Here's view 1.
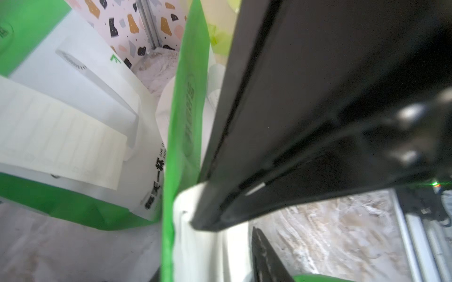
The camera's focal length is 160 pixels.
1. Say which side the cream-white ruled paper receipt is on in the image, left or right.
Left
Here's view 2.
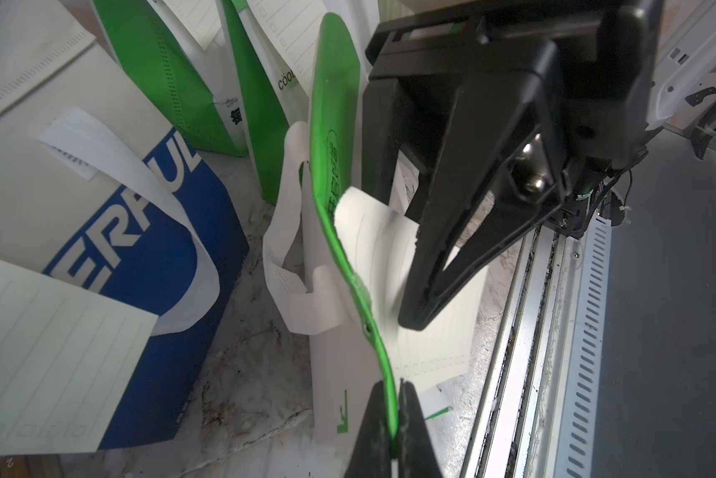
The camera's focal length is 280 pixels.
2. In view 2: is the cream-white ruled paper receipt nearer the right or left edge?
Left
